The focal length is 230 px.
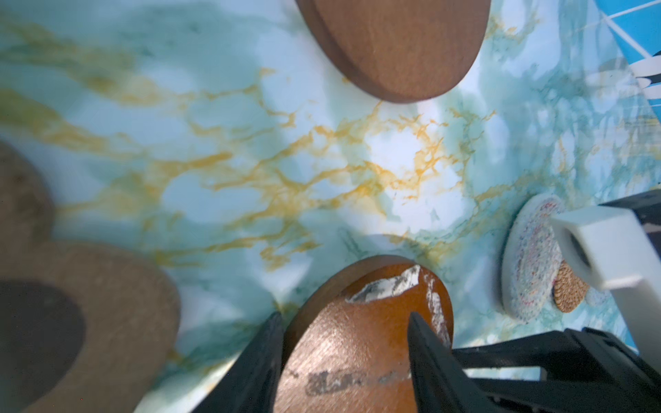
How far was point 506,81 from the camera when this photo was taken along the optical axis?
0.514 ft

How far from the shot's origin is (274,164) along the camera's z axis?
0.288ft

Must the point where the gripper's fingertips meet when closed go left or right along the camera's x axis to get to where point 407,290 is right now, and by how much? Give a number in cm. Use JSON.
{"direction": "right", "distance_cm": 3.2}

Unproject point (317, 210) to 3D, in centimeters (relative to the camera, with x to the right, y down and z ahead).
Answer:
(-1.2, 0.7, 9.8)

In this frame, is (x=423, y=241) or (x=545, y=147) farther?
(x=545, y=147)

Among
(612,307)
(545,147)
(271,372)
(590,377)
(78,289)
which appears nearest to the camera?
(78,289)

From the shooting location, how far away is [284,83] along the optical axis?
0.087 m

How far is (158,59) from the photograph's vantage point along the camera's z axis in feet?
0.225

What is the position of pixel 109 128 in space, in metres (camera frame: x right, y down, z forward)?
(-0.067, -0.017, 0.065)

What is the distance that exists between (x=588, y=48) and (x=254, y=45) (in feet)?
0.995

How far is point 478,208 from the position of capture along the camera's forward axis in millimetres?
158

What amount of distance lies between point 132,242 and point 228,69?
0.195ft

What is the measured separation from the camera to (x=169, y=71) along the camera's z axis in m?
0.070

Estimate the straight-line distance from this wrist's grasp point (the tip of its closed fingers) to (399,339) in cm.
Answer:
4.0

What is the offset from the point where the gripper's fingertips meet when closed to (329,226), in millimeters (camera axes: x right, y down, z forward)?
(-6, -37, 8)

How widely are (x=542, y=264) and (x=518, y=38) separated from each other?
0.582ft

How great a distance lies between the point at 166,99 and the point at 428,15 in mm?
107

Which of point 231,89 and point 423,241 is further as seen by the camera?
point 423,241

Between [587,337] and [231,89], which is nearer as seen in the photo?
[231,89]

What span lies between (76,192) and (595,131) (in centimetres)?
39.8

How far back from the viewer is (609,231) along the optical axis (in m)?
0.099

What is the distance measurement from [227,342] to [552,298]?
0.318 m

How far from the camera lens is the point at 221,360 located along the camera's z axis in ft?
0.286

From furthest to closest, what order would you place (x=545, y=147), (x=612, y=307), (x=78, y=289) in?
(x=612, y=307), (x=545, y=147), (x=78, y=289)

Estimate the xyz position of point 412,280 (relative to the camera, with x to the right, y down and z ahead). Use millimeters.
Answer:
(33, 41, 115)

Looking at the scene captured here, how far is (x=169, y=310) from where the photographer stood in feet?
0.235

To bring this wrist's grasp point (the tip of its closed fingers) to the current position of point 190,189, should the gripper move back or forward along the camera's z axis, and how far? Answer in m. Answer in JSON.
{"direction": "back", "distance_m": 0.018}
